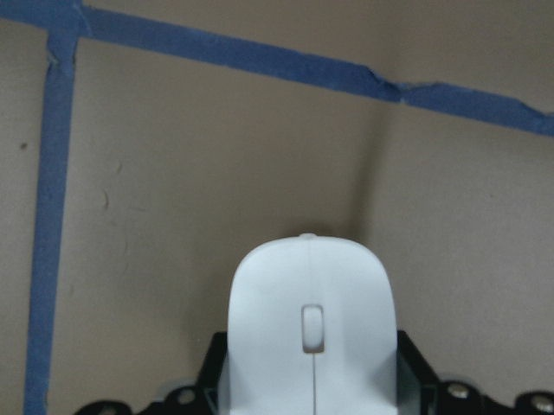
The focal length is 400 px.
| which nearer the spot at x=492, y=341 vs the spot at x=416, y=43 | the spot at x=416, y=43 |
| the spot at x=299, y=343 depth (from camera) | 12.9 cm |
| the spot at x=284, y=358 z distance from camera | 12.9 cm |
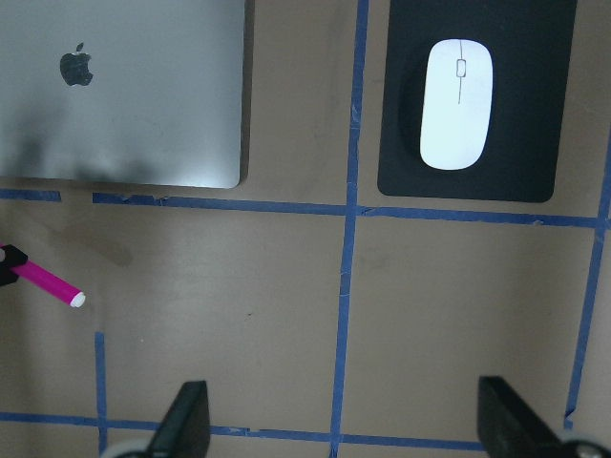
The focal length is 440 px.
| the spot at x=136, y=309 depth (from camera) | 44.5 cm |
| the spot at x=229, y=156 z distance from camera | 41.2 cm |
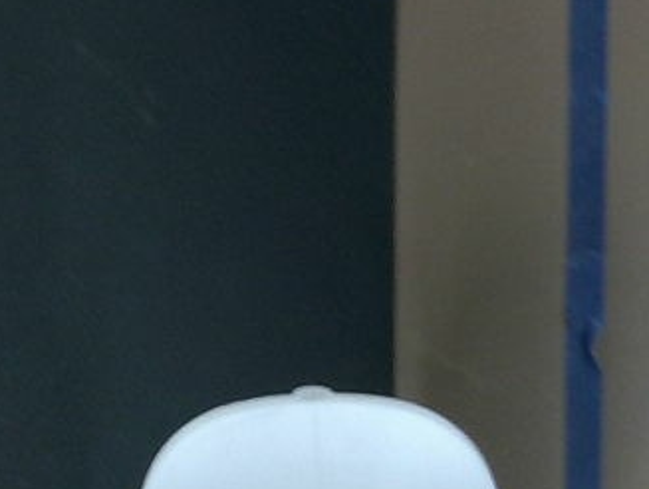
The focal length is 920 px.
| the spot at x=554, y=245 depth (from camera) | 24.4 cm |
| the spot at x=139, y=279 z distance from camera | 23.4 cm |
